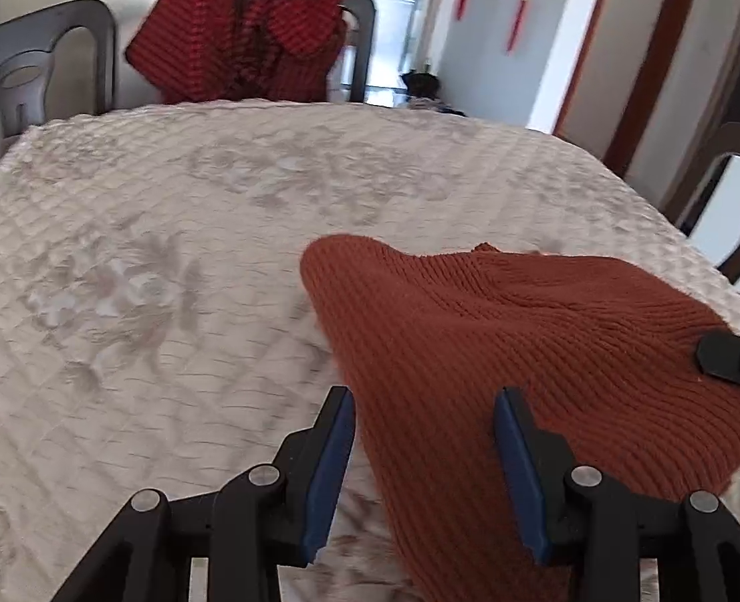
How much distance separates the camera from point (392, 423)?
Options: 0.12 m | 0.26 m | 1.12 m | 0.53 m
0.12 m
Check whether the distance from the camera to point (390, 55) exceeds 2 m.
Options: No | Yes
Yes
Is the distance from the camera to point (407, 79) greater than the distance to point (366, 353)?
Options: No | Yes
Yes
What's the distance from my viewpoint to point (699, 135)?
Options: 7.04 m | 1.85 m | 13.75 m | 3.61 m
1.85 m
